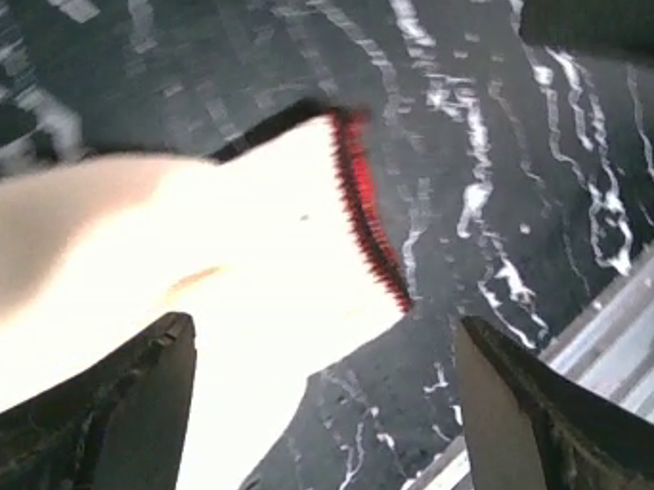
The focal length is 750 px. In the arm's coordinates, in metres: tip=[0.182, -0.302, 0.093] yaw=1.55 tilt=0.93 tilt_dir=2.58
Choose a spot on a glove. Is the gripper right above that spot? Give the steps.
Glove: at (18, 268)
Where the gripper would land: (170, 275)
Offset right in the picture ~ -0.041 m
Offset up in the picture ~ 0.006 m
Picture right, in the arm's axes = (cos(yaw), sin(yaw)) = (cos(1.55), sin(1.55)) = (0.021, 1.000)
Picture up, in the arm's axes = (-sin(yaw), cos(yaw)) = (-1.000, 0.021)
Move = offset right * picture right + offset up * picture up = -0.041 * (0.021, 1.000) + 0.006 * (-1.000, 0.021) = (-0.007, -0.041) m
New position = tip + move = (0.182, -0.302) + (-0.007, -0.041) = (0.175, -0.343) m
Length of the move = sqrt((-0.007)**2 + (-0.041)**2) = 0.042 m
Lined up (within 0.02 m)? 0.042 >= 0.02, so no
